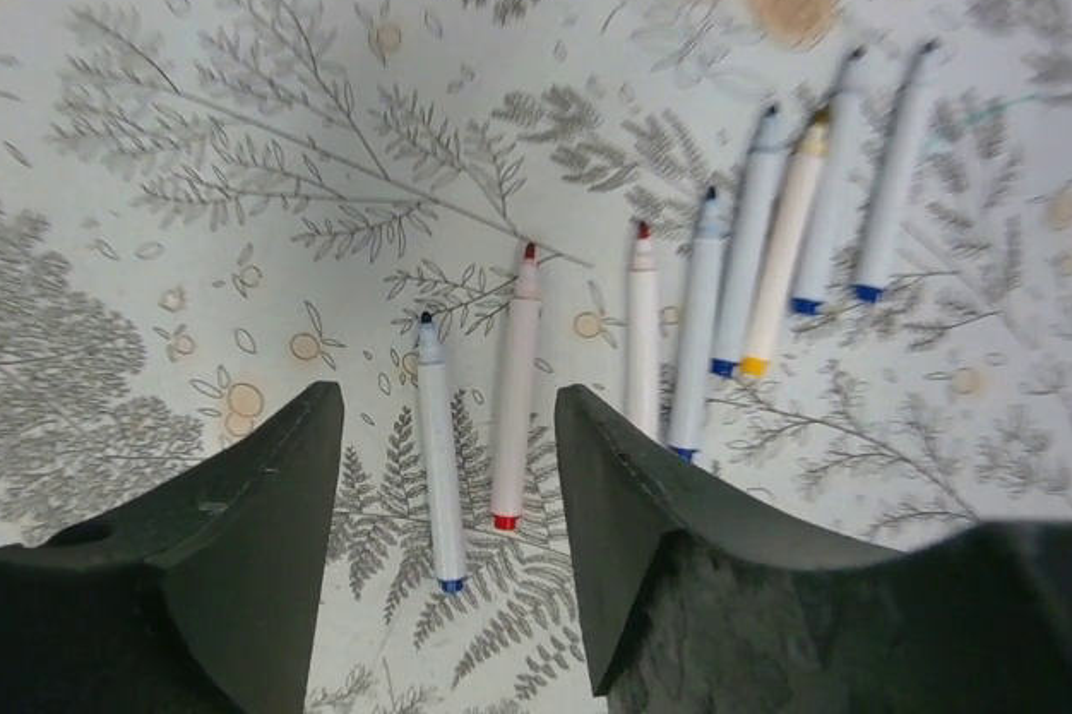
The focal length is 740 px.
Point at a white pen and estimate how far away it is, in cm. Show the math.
Location: (911, 127)
Endpoints: (865, 299), (933, 41)
Apparent span = √((933 − 865)² + (299 − 41)²) = 267 px
Real span ≈ 8.8 cm
Depth = focal length × real span / apparent span = 740 × 8.8 / 267 = 24.4 cm
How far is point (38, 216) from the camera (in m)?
0.215
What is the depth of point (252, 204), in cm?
22.1
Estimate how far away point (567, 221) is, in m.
0.233
